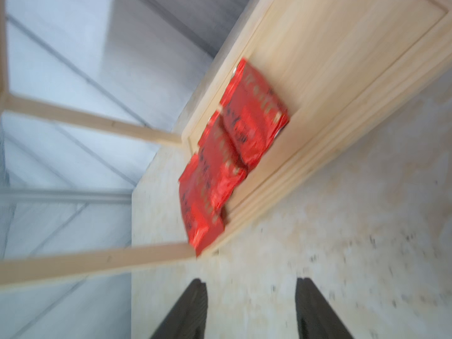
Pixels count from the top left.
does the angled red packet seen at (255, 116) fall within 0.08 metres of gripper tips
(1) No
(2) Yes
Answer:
(1) No
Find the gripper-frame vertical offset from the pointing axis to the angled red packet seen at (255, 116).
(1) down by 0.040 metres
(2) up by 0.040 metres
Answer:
(2) up by 0.040 metres
